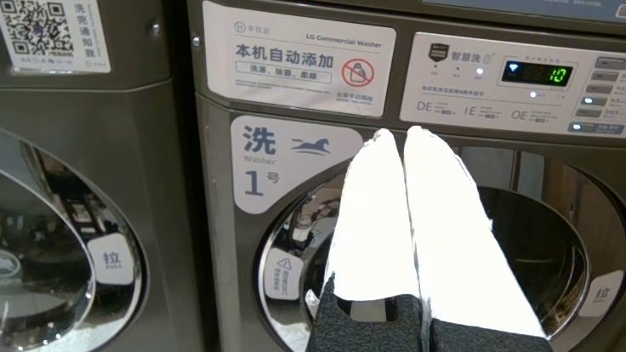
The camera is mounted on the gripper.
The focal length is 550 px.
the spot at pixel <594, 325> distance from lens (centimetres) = 84.1
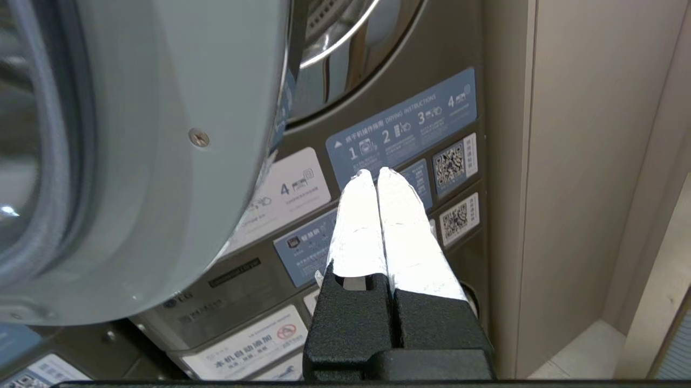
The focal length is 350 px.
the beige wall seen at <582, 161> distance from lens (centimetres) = 83.2
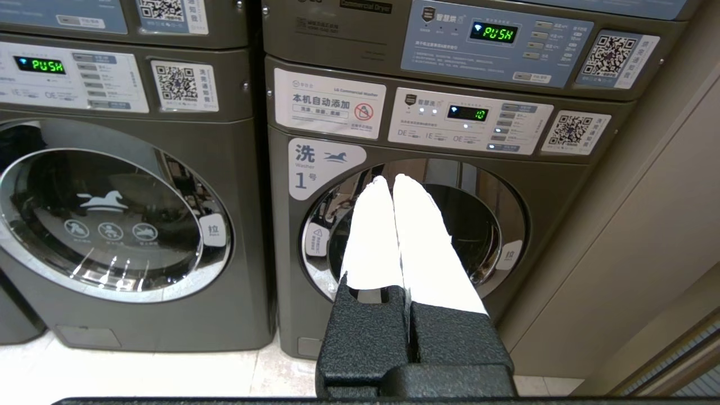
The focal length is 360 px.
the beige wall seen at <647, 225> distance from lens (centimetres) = 82.9
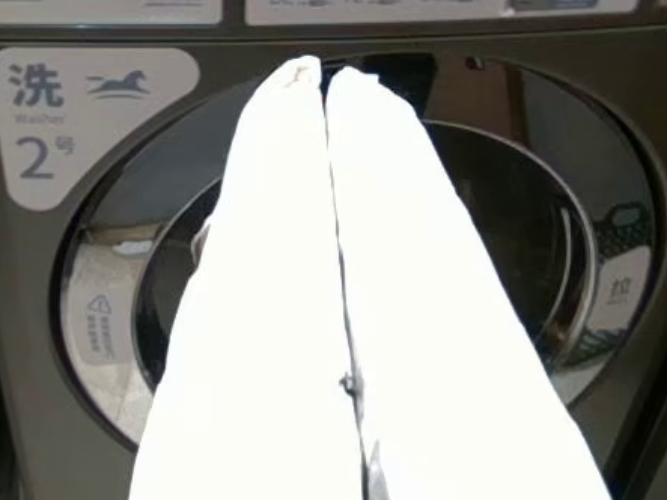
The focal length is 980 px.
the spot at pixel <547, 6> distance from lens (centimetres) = 69.8
